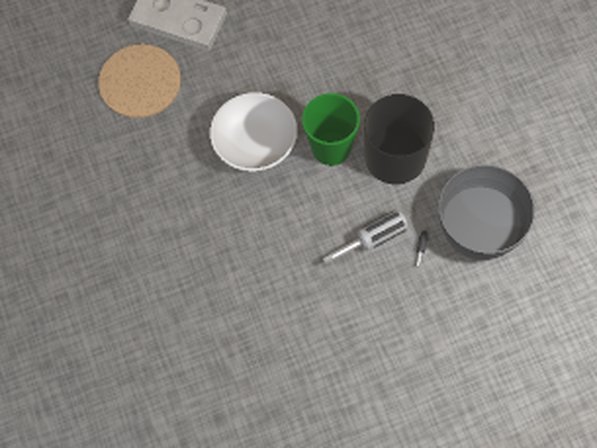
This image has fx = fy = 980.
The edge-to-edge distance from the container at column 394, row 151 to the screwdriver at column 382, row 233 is 1.5 inches.
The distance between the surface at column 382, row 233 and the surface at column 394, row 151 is 4.5 inches.
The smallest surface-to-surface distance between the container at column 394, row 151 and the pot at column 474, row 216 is 1.5 inches.
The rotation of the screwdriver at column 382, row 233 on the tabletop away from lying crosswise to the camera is 29 deg.
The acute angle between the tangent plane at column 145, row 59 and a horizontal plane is 0 deg.
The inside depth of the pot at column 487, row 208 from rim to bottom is 1.7 inches.
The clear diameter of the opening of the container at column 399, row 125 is 3.0 inches.
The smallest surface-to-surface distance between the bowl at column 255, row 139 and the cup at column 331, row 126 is 0.6 inches.
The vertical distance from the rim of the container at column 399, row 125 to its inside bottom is 2.9 inches.
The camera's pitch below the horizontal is 68 deg.
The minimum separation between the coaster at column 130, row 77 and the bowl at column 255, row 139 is 2.7 inches.
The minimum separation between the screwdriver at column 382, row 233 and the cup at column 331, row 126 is 3.4 inches.
